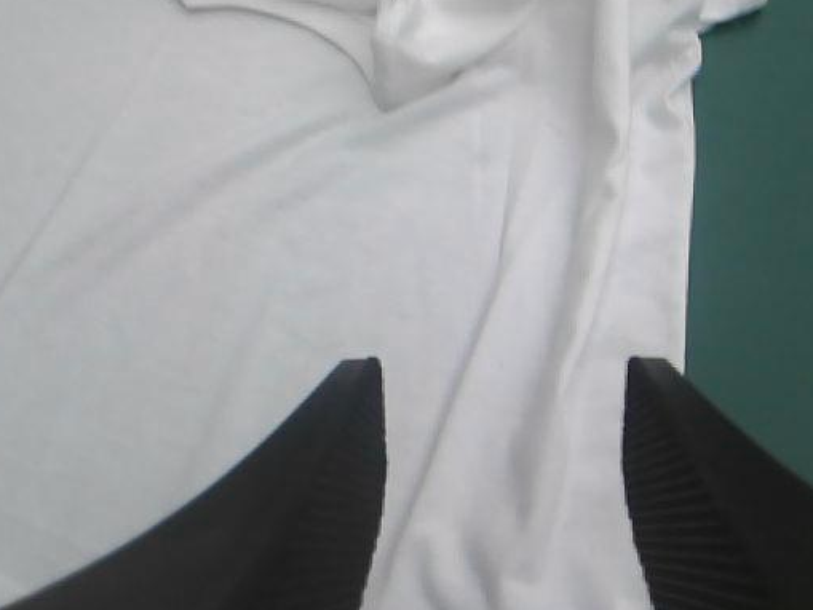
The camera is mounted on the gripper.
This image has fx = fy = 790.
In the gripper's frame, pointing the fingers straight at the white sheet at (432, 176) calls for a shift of 3.1 cm to the left and 5.5 cm down.
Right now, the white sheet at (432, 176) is 28.8 cm from the gripper tips.
